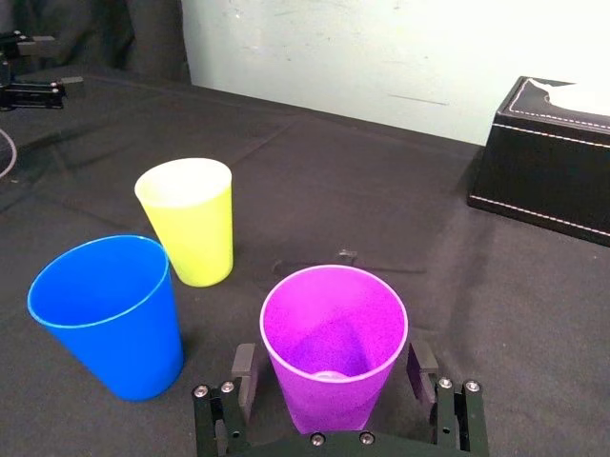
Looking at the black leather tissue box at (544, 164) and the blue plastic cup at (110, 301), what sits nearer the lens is the blue plastic cup.
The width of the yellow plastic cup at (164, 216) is fifty-four millimetres.
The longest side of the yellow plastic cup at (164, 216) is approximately ninety-three millimetres.
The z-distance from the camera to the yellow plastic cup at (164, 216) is two hundred thirty-five millimetres.
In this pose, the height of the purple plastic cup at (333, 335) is eighty-two millimetres.
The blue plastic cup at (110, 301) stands eighty-two millimetres high.
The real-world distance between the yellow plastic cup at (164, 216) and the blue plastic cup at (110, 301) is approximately sixty millimetres.
